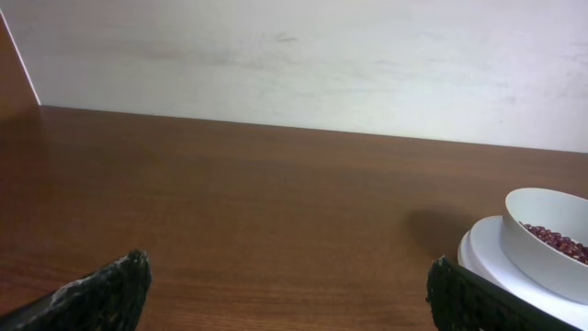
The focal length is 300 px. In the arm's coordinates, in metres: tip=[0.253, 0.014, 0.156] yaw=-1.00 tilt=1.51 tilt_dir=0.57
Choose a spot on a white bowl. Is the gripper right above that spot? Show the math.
White bowl: pixel (548, 208)
Going straight down, the gripper lands: below the image
Error right in the image ~ 0.272 m
Error up in the image ~ 0.183 m
Image right, in the arm's axes = (cos(yaw), sin(yaw)) = (cos(-1.00), sin(-1.00)) = (0.540, -0.841)
Image up, in the arm's axes = (-sin(yaw), cos(yaw)) = (0.841, 0.540)
Move = error right * image right + error up * image up = 0.272 * (0.540, -0.841) + 0.183 * (0.841, 0.540) = (0.301, -0.130) m
Goal = tip + move = (0.253, 0.014) + (0.301, -0.130) = (0.554, -0.116) m
Length of the move = sqrt(0.301**2 + (-0.130)**2) = 0.328 m
Lined up (within 0.02 m)? 0.328 >= 0.02, so no
